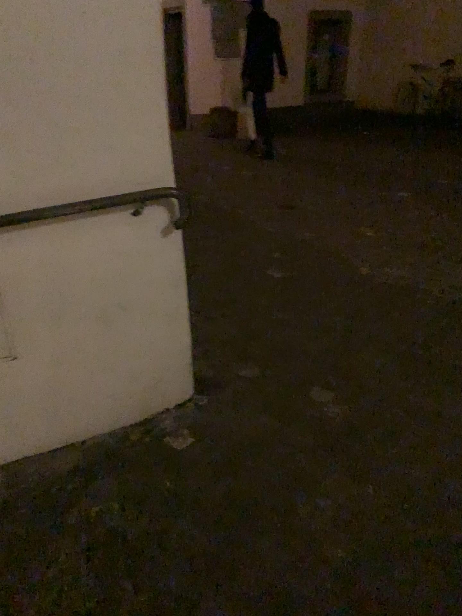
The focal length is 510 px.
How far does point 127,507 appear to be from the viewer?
5.33 ft

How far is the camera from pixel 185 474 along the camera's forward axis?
1.73m

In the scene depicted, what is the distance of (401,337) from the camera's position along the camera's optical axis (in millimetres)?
2475

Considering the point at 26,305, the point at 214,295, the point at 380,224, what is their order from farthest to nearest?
the point at 380,224 → the point at 214,295 → the point at 26,305

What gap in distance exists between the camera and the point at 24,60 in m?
1.36

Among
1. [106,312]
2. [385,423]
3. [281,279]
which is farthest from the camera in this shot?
[281,279]

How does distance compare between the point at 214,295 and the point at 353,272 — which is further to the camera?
the point at 353,272

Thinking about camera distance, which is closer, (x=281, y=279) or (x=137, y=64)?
(x=137, y=64)

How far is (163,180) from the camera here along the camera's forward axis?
5.40 feet

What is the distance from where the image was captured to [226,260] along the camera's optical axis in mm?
3436

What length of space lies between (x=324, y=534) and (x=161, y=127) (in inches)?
52.0

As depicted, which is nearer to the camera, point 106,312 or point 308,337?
point 106,312

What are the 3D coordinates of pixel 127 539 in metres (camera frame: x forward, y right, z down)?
(1.53, -0.31, 0.71)

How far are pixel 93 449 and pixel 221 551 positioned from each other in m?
0.65

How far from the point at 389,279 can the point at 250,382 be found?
55.6 inches

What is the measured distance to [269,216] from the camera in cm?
435

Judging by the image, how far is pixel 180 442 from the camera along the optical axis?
73.3 inches

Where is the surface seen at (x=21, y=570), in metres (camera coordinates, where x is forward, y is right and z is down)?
(1.47, -0.60, 0.77)

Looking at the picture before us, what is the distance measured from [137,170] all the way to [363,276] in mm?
1943

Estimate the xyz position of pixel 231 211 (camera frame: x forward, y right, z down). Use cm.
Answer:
(449, 1, -79)

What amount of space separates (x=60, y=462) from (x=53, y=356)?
1.29ft

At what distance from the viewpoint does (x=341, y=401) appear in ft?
6.64

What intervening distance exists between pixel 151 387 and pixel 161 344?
0.60 ft
